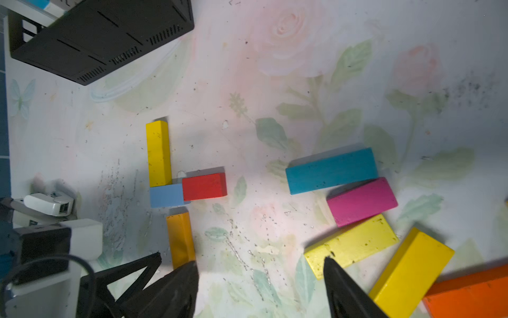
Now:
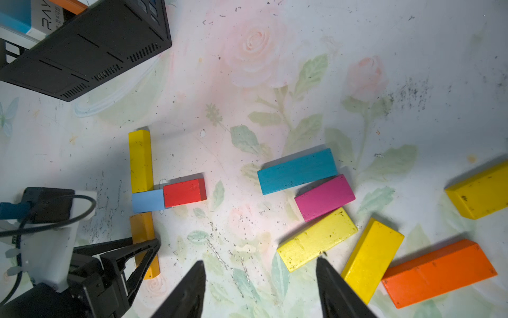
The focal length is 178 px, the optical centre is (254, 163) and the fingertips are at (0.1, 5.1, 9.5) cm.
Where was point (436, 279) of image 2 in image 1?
[490, 302]
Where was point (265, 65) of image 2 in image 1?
[298, 52]
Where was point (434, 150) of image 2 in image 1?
[495, 156]
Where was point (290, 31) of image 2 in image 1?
[328, 14]
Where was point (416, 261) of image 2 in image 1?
[465, 280]
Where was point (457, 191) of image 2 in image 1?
out of view
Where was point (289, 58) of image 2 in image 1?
[327, 44]
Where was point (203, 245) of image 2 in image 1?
[221, 242]
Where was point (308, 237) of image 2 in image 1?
[340, 243]
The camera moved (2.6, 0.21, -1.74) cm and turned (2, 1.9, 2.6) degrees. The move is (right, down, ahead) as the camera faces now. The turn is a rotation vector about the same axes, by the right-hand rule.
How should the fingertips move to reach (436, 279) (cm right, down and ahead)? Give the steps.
Match in image 1: (490, 302)
Lens distortion: small
Corrected for the turn = (490, 302) rotated by (-2, -1.9, -2.6) degrees = (486, 295)
Shift in x = 486 - 436 = 50 px
Pixels from centre = 486 - 254 = 232 px
Depth = (focal length * move right - pixels from centre * move ahead) / shift = (178 * 2.6 - 232 * (-1.74)) / 50 = (462.8 - (-403.68)) / 50 = 866.48 / 50 = 17.3 cm
Right of the camera ~ 17.7 cm
Down from the camera ~ 10.5 cm
Offset = (right, down, depth) - fingertips = (17.7, 10.5, 17.3) - (0.1, 5.1, 9.5) = (17.6, 5.4, 7.8) cm
Would closing now pinch that exact spot? no
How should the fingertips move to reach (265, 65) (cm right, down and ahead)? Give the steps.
Match in image 1: (298, 52)
Lens distortion: small
Corrected for the turn = (298, 52) rotated by (-2, -1.9, -2.6) degrees = (286, 60)
Shift in x = 286 - 265 = 21 px
Pixels from centre = 286 - 254 = 32 px
Depth = (focal length * move right - pixels from centre * move ahead) / shift = (178 * 2.6 - 32 * (-1.74)) / 21 = (462.8 - (-55.68)) / 21 = 518.48 / 21 = 24.7 cm
Right of the camera ~ 1.4 cm
Down from the camera ~ -12.6 cm
Offset = (right, down, depth) - fingertips = (1.4, -12.6, 24.7) - (0.1, 5.1, 9.5) = (1.3, -17.7, 15.2) cm
Would closing now pinch that exact spot? no
